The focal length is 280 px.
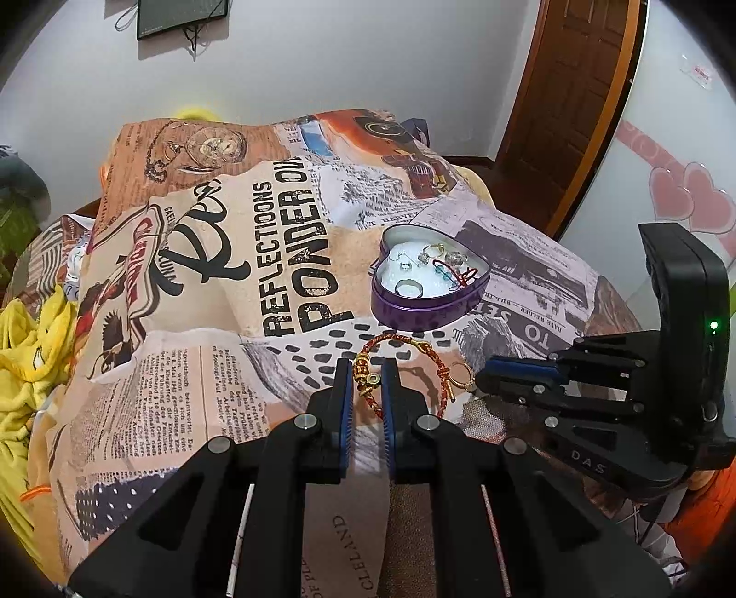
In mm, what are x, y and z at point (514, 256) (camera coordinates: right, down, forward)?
(161, -45, 282)

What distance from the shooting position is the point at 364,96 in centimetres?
123.3

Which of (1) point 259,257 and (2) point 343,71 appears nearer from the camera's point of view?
(1) point 259,257

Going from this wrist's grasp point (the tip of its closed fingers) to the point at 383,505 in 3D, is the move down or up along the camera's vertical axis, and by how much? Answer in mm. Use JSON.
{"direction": "down", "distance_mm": 67}

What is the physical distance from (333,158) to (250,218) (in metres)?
0.326

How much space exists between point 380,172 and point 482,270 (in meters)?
0.260

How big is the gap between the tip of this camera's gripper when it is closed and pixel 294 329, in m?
0.095

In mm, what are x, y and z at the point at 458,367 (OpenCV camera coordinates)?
(65, 51, 195)

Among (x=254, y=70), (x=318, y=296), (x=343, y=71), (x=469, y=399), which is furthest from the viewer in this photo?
(x=343, y=71)

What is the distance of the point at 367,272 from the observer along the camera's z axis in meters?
0.260

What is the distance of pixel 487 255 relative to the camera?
283 mm

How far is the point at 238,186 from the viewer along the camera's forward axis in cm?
29.9

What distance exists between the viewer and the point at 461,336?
0.211m

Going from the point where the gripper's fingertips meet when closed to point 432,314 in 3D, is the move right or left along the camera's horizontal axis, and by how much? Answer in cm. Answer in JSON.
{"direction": "right", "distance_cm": 4.7}

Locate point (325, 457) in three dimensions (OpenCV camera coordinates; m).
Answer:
(-0.012, 0.045, 0.069)

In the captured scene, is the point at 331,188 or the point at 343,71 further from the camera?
the point at 343,71

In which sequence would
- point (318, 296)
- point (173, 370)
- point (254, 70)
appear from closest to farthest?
point (173, 370) < point (318, 296) < point (254, 70)

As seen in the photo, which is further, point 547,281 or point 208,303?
point 547,281

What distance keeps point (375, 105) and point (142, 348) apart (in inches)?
63.04

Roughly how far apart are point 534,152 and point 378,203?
191.2 centimetres

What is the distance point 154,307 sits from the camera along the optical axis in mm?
176

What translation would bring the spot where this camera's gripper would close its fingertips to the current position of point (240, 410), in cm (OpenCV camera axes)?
(-7.1, 2.8, 0.6)

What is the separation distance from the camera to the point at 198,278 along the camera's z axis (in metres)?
0.212

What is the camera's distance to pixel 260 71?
2.958 feet

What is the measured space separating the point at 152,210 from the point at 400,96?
1.496 m

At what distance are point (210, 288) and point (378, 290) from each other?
13.8 cm

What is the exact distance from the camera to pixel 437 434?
2.85 inches
